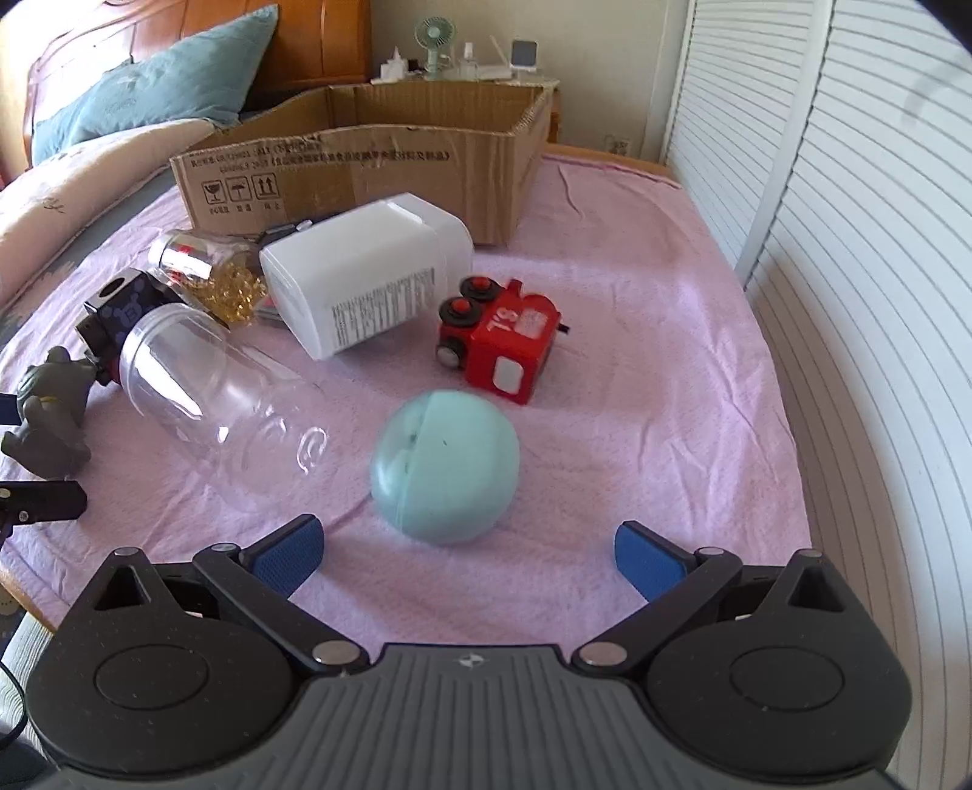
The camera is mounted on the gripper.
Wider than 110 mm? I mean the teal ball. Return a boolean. false
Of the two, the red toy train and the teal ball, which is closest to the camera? the teal ball
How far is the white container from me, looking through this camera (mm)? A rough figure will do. 173 mm
